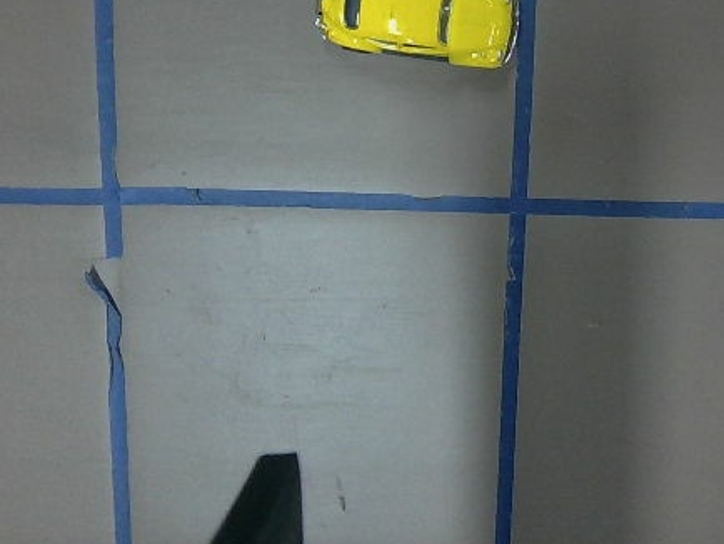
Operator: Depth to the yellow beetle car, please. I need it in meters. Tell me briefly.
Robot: Approximately 0.418 meters.
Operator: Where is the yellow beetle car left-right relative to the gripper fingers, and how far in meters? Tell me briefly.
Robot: Should be 0.068 meters to the left.
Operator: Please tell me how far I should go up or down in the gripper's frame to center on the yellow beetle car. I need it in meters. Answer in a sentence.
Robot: Offset is 0.129 meters up.
